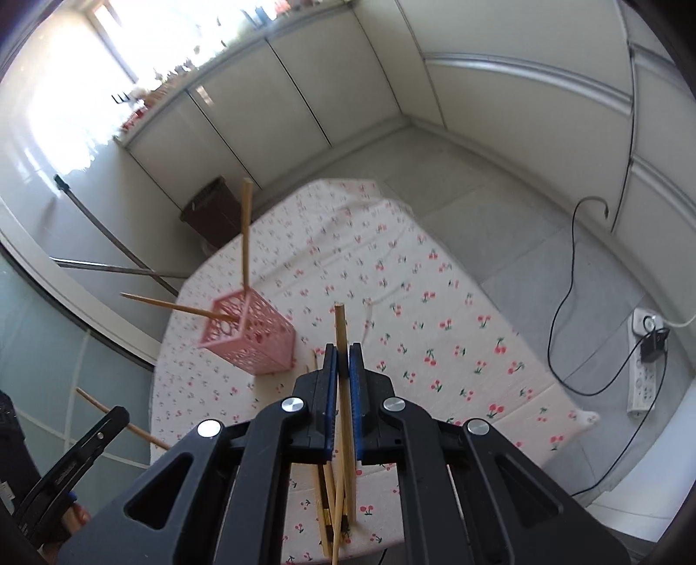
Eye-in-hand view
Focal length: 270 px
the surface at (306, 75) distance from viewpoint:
35 inches.
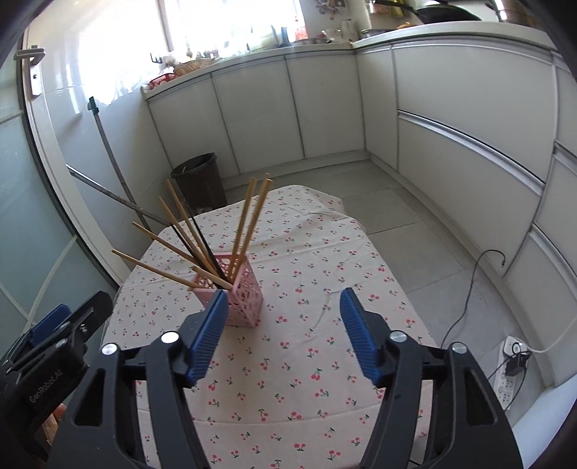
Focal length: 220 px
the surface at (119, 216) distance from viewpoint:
27 inches.
